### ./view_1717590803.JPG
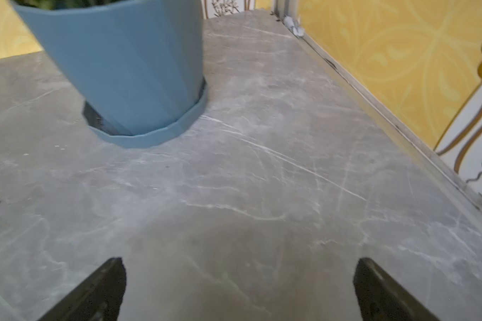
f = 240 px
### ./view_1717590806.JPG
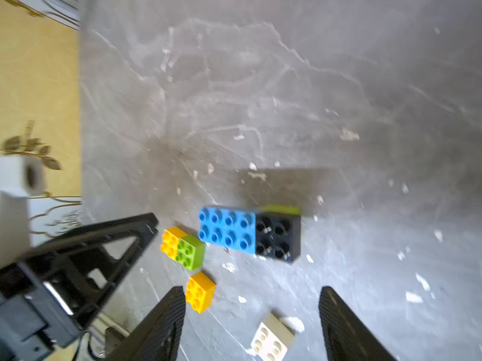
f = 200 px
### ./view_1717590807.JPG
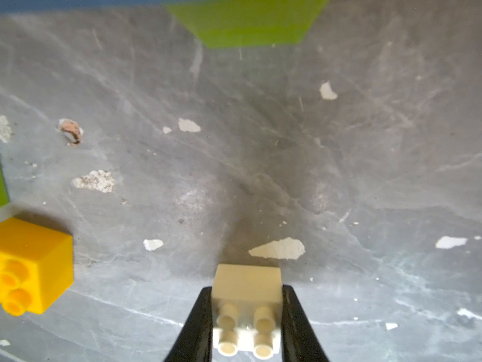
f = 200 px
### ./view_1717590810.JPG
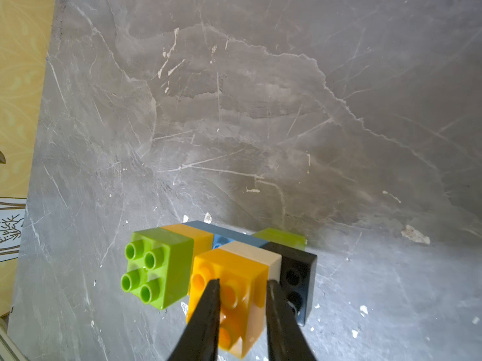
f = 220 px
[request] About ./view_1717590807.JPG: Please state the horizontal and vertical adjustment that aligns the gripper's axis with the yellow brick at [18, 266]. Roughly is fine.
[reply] 10 centimeters to the left and 2 centimeters up, roughly.
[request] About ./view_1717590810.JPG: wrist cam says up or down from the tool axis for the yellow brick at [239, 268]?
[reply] It has to go up to point at the yellow brick at [239, 268].
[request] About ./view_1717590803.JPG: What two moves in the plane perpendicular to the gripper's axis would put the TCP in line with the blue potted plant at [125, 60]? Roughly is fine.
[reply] Go 8 centimeters to the left and 6 centimeters up.
